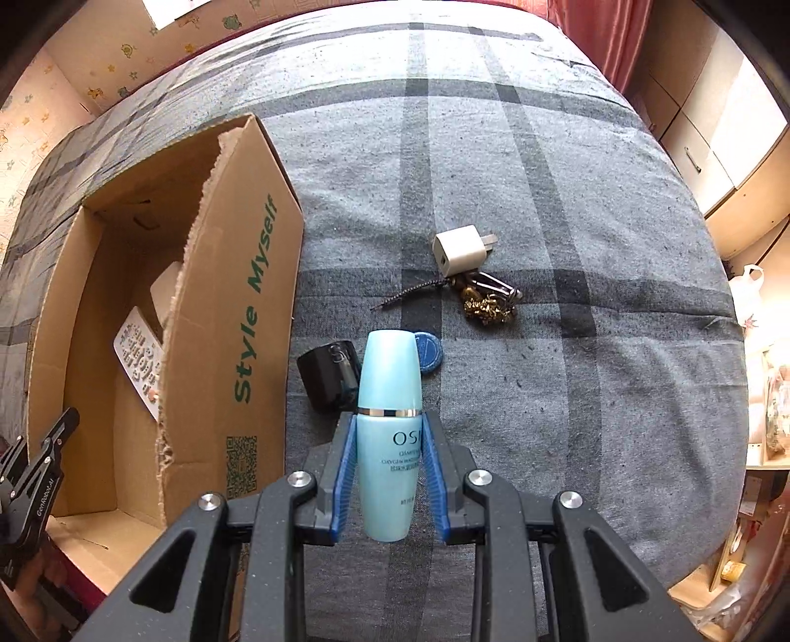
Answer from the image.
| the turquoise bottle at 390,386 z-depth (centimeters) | 10.8 |
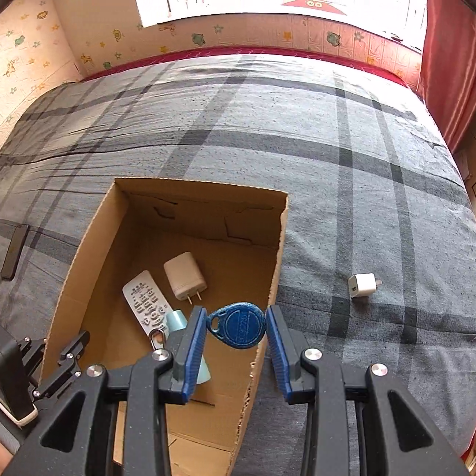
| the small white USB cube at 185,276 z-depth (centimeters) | 27.2 |
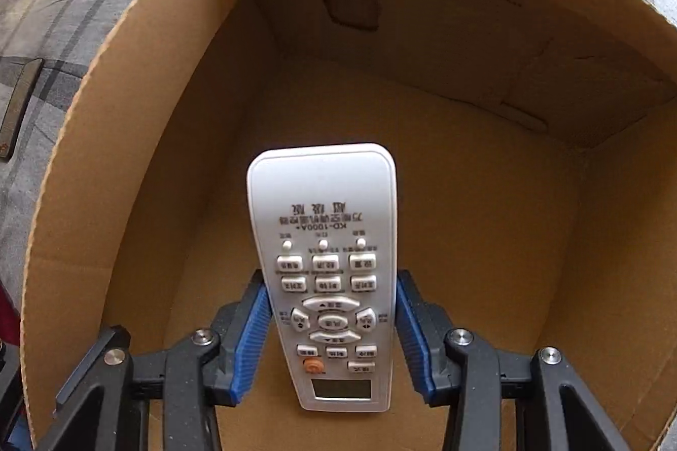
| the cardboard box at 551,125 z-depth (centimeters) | 14.2 |
